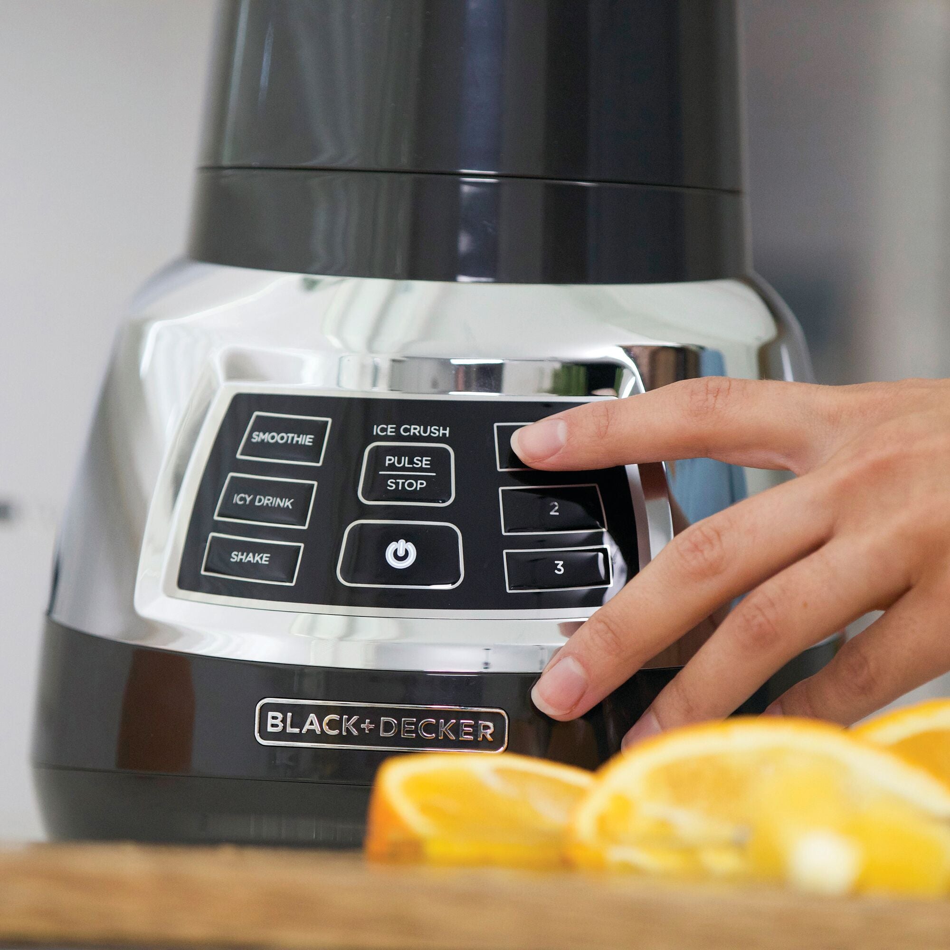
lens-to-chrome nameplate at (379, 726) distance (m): 0.353
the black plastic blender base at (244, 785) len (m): 0.181
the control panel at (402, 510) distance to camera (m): 0.360
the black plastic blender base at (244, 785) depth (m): 0.356
